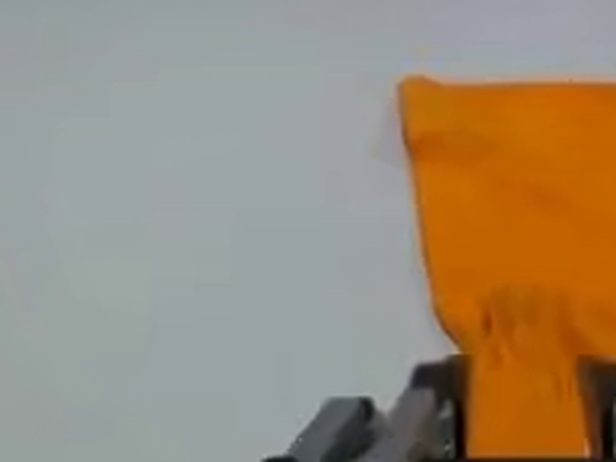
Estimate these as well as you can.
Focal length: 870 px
- Is the point at (150, 122) or the point at (250, 269) the nearer one? Format: JSON
- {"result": "point at (250, 269)"}
- Is the point at (190, 458) or the point at (585, 158) the nearer one? Format: JSON
- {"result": "point at (190, 458)"}
- Is the point at (528, 431) or the point at (255, 179) the nearer one? Format: JSON
- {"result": "point at (528, 431)"}
- Find the depth of the point at (509, 342). Use centimeters. Format: JSON
- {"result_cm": 32.5}
- Measure how far the point at (150, 122) and the point at (190, 458) are from each other. Use centimeters. Format: JSON
- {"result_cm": 21.7}
- Please estimate how far the point at (255, 179) lies from the point at (250, 269). Use centimeters. Format: JSON
- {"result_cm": 6.4}
- What's the 3D distance the point at (585, 158) to the point at (528, 431) in centimeters? Format: JSON
- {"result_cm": 17.8}
